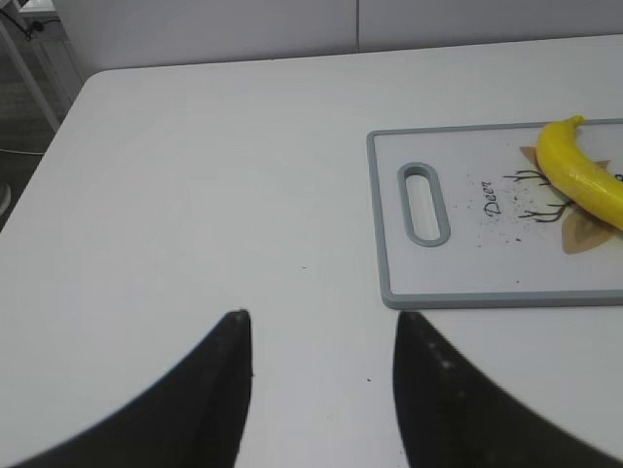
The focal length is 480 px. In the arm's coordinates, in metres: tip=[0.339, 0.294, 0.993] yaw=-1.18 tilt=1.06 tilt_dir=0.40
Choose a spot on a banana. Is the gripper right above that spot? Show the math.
Banana: pixel (571, 173)
Spot straight below the gripper: below the picture
Offset right in the picture ≈ 0.226 m
Offset up in the picture ≈ 0.264 m
Picture right, in the arm's axes = (cos(yaw), sin(yaw)) = (cos(-1.18), sin(-1.18)) = (0.381, -0.925)
Picture up, in the arm's axes = (-sin(yaw), cos(yaw)) = (0.925, 0.381)
Move = offset right × picture right + offset up × picture up = 0.226 × (0.381, -0.925) + 0.264 × (0.925, 0.381) = (0.330, -0.108) m
Target = tip + move = (0.339, 0.294) + (0.330, -0.108) = (0.669, 0.186) m
Length of the move = √(0.330² + (-0.108)²) = 0.347 m
Lined up (within 0.02 m)? 0.347 ≥ 0.02, so no
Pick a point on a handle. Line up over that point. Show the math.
Handle: pixel (410, 170)
Spot straight below the gripper: below the picture
Offset right in the picture ≈ 0.092 m
Offset up in the picture ≈ 0.309 m
Picture right, in the arm's axes = (cos(yaw), sin(yaw)) = (cos(-1.18), sin(-1.18)) = (0.381, -0.925)
Picture up, in the arm's axes = (-sin(yaw), cos(yaw)) = (0.925, 0.381)
Move = offset right × picture right + offset up × picture up = 0.092 × (0.381, -0.925) + 0.309 × (0.925, 0.381) = (0.321, 0.033) m
Target = tip + move = (0.339, 0.294) + (0.321, 0.033) = (0.660, 0.327) m
Length of the move = √(0.321² + 0.033²) = 0.323 m
Lined up already (within 0.02 m)? 0.323 ≥ 0.02, so no
